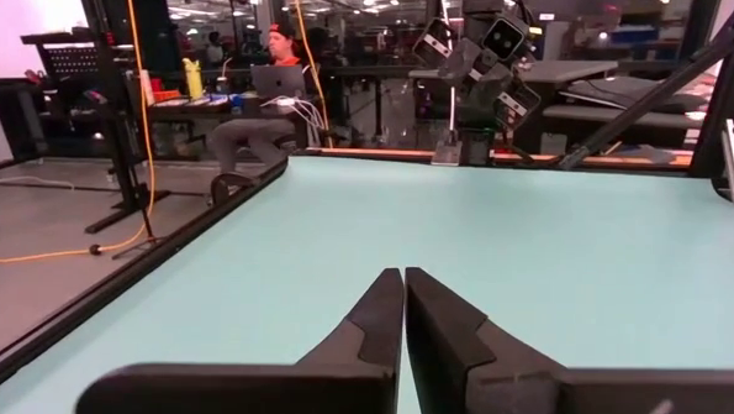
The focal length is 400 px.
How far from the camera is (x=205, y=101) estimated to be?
2.169 meters

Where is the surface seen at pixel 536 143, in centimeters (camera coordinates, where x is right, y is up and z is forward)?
(43.4, 16.1, 103.0)

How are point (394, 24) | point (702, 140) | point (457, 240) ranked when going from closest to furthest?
point (457, 240) → point (702, 140) → point (394, 24)

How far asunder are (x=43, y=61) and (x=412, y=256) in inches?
102.09

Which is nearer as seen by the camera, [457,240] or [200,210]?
[457,240]

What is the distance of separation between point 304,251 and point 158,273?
161mm

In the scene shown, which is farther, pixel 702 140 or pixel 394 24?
pixel 394 24

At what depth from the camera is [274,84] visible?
229.4cm

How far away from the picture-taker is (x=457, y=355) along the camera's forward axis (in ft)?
0.206

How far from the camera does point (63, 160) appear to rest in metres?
4.170

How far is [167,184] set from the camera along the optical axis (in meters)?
3.388

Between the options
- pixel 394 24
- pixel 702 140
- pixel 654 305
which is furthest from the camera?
pixel 394 24

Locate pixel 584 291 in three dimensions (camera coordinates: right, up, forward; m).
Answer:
(0.210, -0.081, 0.384)

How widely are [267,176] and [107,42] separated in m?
1.896

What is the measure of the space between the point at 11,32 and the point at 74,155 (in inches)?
48.35

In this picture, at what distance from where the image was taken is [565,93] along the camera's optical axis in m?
1.033

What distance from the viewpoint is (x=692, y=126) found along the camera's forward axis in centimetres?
82.5

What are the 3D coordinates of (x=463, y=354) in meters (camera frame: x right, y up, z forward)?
(0.015, -0.023, 0.062)

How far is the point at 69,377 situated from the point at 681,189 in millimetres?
800

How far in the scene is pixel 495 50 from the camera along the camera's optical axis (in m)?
0.548

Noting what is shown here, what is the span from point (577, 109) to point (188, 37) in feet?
11.333

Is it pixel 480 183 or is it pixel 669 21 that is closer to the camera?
pixel 480 183

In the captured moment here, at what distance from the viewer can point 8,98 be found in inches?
146.02
